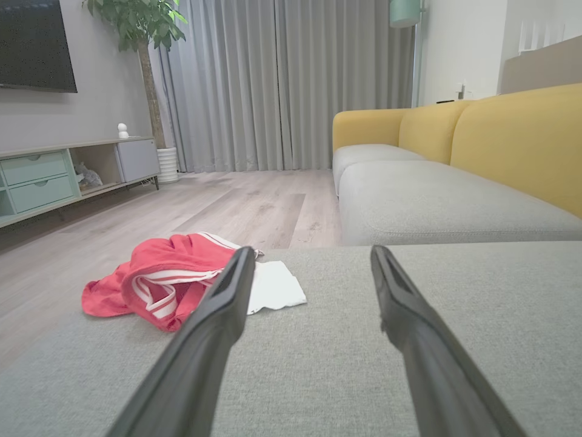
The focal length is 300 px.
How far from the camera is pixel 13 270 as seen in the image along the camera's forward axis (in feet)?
4.555

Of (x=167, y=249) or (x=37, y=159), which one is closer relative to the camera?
(x=167, y=249)

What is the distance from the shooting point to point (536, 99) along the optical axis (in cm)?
94.4

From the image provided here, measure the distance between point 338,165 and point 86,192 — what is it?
1.795m

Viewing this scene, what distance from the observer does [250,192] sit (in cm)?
265.3

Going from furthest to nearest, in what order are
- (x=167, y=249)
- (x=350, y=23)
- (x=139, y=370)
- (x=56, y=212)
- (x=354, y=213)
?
(x=350, y=23)
(x=56, y=212)
(x=354, y=213)
(x=167, y=249)
(x=139, y=370)

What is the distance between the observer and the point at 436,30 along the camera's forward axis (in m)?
2.591

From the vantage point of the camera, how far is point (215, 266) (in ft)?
1.163

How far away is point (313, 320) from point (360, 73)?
12.035 ft

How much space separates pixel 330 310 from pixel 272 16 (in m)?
3.838

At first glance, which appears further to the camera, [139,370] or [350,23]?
[350,23]

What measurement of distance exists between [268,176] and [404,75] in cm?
194.9

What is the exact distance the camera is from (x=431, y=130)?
186.4 cm

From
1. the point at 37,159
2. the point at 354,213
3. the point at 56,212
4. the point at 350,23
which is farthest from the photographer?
the point at 350,23

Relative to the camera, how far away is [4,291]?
1200mm

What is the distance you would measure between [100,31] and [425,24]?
9.910 feet

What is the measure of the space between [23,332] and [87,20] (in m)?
2.695

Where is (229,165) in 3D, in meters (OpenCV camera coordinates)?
(-0.769, -0.668, 3.842)

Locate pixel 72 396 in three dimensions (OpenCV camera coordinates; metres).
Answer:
(-0.185, 0.150, 0.247)

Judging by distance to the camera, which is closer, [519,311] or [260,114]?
[519,311]

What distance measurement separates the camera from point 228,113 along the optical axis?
3682 mm

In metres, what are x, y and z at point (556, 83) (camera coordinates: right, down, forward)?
(1.159, -0.594, 1.200)

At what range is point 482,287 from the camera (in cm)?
32.9
